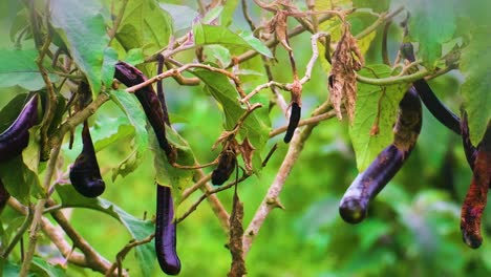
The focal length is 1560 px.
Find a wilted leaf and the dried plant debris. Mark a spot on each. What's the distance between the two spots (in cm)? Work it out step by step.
Wilted leaf: pixel (236, 111), depth ≈ 203.2 cm
Dried plant debris: pixel (345, 73), depth ≈ 200.6 cm
Gap across the image ≈ 14.8 cm
Depth gap = 203.2 - 200.6 = 2.6 cm
Total distance = √(gap across the image² + depth gap²) = √(14.8² + 2.6²) = 15.0 cm
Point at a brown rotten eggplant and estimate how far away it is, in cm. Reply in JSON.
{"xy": [384, 161], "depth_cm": 220.8}
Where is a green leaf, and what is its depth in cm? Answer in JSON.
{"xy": [369, 115], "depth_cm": 226.5}
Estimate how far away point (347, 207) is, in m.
2.15
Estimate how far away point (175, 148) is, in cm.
200.4
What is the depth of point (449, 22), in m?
1.96
